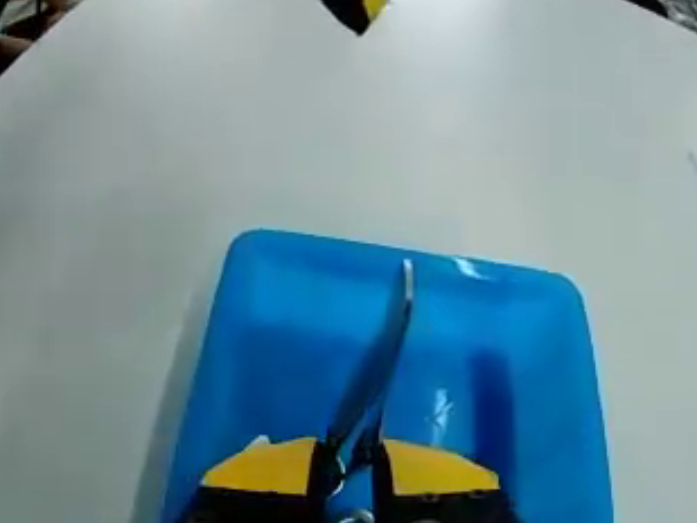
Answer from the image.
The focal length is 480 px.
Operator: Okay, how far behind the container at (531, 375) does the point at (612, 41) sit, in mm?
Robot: 291
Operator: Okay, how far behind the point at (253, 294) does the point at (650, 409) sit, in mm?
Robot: 26
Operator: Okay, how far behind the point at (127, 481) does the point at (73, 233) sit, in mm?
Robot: 58
